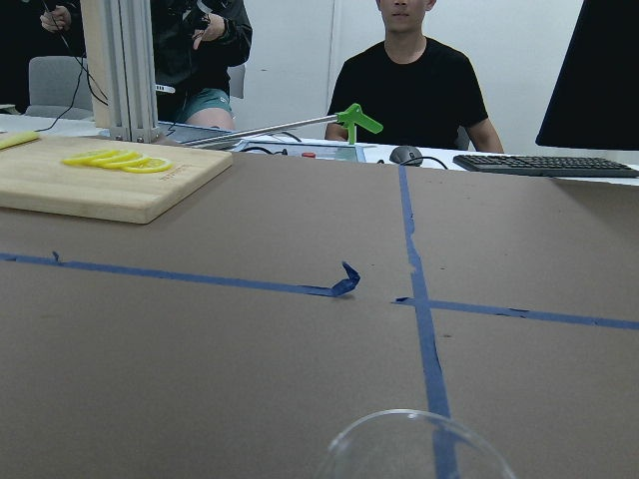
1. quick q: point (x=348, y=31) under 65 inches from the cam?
No.
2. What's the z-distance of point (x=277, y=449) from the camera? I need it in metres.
0.197 metres or so.
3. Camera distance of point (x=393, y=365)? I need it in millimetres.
That's 253 millimetres.
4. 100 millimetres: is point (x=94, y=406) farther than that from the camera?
Yes.
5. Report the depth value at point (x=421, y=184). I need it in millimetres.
About 597 millimetres.
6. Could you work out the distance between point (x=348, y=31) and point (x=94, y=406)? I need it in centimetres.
They're about 247.7 centimetres apart.
